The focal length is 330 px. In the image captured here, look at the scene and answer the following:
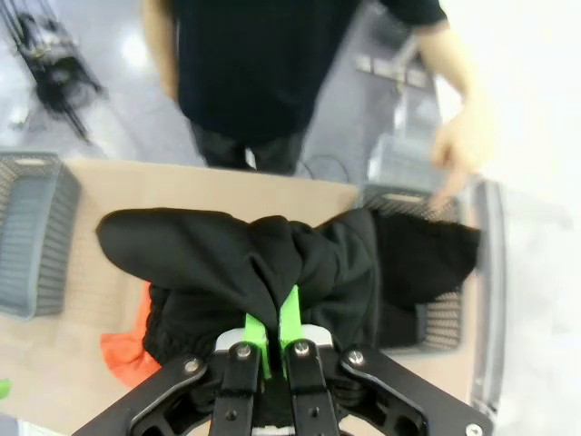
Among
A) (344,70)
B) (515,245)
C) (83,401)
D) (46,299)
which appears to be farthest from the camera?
(344,70)

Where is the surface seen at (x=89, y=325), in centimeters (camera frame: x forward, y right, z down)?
(54.0, -39.1, 19.2)

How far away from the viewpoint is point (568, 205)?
124.3cm

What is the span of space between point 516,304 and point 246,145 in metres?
1.717

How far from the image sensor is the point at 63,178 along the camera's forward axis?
19.70 inches

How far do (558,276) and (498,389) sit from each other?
29.66 inches

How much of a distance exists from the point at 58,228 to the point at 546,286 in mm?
1988

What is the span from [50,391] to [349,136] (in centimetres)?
173.4

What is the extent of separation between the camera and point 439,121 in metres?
1.842

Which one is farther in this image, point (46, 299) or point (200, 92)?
point (200, 92)

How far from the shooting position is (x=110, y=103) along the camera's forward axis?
5.107 ft

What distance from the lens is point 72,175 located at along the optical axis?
0.543m

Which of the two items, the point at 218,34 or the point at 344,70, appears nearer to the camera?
the point at 218,34

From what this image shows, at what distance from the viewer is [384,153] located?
162.5 centimetres

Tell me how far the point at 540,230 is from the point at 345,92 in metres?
1.380

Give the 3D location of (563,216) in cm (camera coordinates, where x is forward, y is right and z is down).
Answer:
(127.7, 139.2, -5.1)

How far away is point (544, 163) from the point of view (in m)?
0.858

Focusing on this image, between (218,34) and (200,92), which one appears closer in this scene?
(218,34)

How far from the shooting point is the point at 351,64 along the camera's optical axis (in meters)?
1.903

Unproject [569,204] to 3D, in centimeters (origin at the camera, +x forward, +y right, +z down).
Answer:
(123.5, 140.4, -10.9)

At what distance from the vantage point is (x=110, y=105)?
1.551 meters

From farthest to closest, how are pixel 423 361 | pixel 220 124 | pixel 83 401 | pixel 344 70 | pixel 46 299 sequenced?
pixel 344 70, pixel 220 124, pixel 423 361, pixel 83 401, pixel 46 299

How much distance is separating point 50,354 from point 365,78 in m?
2.054
